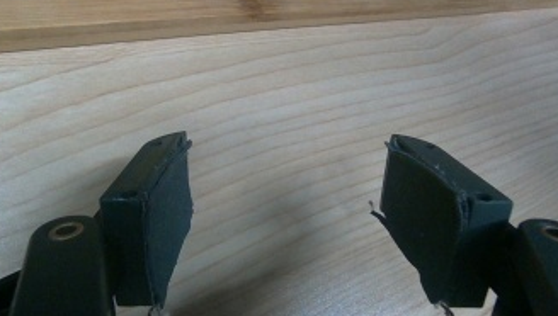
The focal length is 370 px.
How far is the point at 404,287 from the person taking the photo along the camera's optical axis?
0.125m

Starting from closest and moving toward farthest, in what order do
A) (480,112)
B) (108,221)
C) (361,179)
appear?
(108,221), (361,179), (480,112)

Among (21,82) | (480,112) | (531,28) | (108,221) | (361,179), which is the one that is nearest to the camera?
(108,221)

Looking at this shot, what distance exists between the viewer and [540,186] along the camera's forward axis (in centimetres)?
17.0

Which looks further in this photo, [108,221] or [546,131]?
[546,131]

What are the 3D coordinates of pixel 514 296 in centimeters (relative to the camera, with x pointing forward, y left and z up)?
(6.9, -4.2, -2.5)

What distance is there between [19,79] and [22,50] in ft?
0.039

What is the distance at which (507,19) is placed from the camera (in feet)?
0.769

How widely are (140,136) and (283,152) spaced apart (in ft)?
0.164

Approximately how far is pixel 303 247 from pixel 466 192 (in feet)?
0.191

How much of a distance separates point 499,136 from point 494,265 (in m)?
0.123

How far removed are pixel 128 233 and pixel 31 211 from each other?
0.052 metres

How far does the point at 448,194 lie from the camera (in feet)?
0.250

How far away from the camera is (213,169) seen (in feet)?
0.401

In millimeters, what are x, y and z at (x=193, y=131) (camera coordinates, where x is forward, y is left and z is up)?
(126, 30, 9)

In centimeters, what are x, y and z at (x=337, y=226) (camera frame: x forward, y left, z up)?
(12.7, -2.0, -2.3)

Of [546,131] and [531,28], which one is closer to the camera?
[546,131]

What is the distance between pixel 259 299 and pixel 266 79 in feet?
0.274

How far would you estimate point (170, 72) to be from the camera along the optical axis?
13.5 centimetres

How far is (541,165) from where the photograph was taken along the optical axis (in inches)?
6.99

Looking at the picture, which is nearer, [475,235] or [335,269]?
[475,235]

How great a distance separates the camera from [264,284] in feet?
0.361

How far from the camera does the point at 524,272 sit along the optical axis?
65 mm
